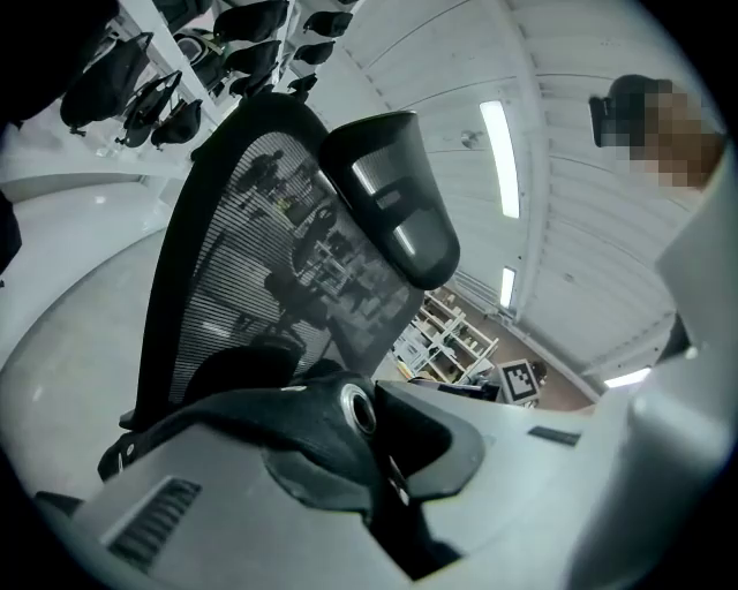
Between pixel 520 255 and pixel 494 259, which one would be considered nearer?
pixel 520 255

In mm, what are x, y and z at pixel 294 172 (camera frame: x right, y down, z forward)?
(-85, -145, 171)

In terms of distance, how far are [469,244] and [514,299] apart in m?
1.560

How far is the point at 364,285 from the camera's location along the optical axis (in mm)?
329

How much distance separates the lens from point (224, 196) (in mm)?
132

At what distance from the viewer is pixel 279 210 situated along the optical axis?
18.0 centimetres

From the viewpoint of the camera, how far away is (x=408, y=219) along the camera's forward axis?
294mm

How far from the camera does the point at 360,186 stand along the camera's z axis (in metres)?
0.216

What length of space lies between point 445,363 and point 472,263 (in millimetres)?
2477

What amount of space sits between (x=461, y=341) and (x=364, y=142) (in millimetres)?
4420

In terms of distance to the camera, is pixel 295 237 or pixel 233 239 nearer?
pixel 233 239

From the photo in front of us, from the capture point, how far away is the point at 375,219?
0.272m

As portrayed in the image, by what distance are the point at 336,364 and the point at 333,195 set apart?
30.3 centimetres

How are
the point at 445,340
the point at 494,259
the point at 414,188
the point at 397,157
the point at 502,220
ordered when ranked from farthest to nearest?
the point at 445,340 > the point at 494,259 > the point at 502,220 > the point at 414,188 > the point at 397,157

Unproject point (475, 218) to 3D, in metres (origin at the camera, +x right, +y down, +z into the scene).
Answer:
(1.858, -1.327, 2.570)

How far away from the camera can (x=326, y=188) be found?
0.207 metres

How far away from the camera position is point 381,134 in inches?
6.52
